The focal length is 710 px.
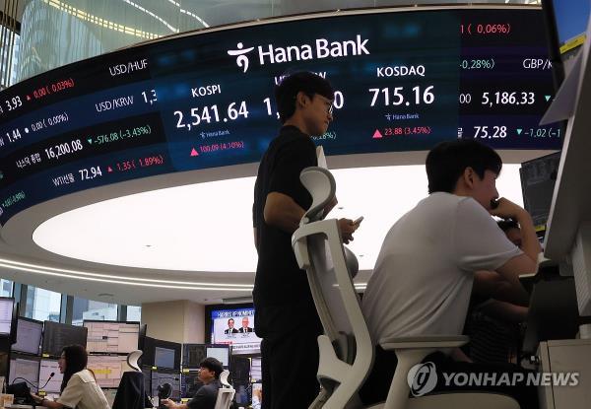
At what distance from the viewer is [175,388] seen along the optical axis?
302 inches

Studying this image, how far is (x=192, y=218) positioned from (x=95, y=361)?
1.66 m

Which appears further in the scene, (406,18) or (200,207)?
(200,207)

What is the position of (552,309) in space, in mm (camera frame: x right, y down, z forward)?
(577, 237, 1591)

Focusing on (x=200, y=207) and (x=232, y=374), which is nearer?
(x=200, y=207)

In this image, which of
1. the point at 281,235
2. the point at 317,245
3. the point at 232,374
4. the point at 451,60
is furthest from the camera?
the point at 232,374

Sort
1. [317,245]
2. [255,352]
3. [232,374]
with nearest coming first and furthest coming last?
[317,245] → [232,374] → [255,352]

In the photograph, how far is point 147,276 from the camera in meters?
9.27

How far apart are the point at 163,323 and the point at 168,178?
648cm

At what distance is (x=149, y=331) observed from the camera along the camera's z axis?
11.4 meters

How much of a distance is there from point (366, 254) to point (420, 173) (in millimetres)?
2547

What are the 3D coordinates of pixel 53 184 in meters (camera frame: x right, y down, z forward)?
(-1.89, -0.15, 5.52)

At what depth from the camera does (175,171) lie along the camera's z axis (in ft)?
16.8

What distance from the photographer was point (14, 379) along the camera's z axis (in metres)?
5.69

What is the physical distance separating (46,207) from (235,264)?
3.19m

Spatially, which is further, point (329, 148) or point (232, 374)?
point (232, 374)

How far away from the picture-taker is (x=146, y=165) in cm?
516

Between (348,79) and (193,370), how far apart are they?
455 cm

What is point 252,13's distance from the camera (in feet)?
17.1

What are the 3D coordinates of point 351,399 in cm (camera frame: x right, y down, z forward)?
(11, 39, 142)

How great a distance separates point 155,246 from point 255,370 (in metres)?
2.20

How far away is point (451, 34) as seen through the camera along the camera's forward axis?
4.57 meters

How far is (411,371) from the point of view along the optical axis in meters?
1.34
